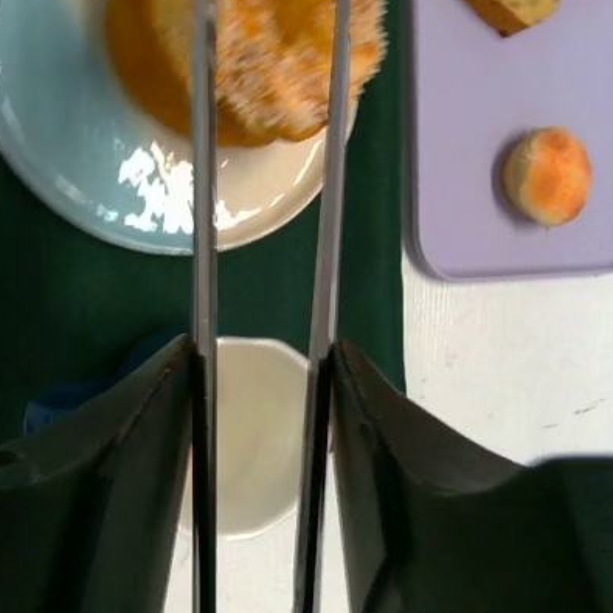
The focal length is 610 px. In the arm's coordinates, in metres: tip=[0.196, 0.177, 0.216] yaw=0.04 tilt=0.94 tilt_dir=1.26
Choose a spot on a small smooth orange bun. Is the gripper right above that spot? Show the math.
Small smooth orange bun: at (548, 169)
Where the gripper would land: (123, 305)
Gap right in the image ≈ 0.275 m
Gap up in the image ≈ 0.087 m
Image right, in the arm's axes = (cos(yaw), sin(yaw)) = (cos(0.04), sin(0.04)) = (0.999, 0.040)
Image up, in the arm's axes = (-sin(yaw), cos(yaw)) = (-0.040, 0.999)
Move = gap right × image right + gap up × image up = 0.275 × (0.999, 0.040) + 0.087 × (-0.040, 0.999) = (0.271, 0.098) m
Target = tip + move = (0.196, 0.177) + (0.271, 0.098) = (0.467, 0.275) m
Distance to move = √(0.271² + 0.098²) = 0.288 m
Lined up (within 0.02 m)? 0.288 ≥ 0.02, so no
